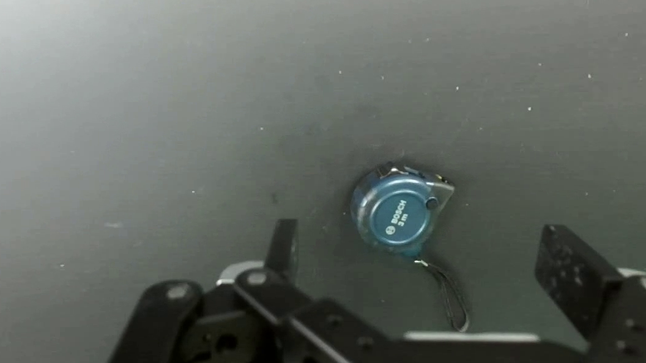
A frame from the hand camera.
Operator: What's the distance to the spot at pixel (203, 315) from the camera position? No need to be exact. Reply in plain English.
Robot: Close to 11 centimeters.
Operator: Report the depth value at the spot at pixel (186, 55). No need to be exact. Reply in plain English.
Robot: The spot at pixel (186, 55) sits about 29 centimeters away.
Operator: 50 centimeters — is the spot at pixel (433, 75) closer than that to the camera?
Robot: yes
